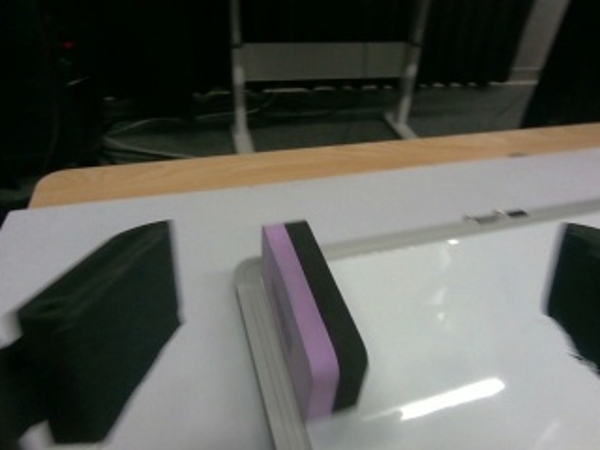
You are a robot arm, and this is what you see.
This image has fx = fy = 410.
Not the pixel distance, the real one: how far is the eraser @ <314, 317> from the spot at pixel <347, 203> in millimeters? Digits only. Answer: 188
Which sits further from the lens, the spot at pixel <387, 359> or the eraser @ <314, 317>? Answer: spot at pixel <387, 359>
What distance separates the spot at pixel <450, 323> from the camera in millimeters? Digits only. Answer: 257
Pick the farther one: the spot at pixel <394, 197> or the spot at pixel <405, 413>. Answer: spot at pixel <394, 197>
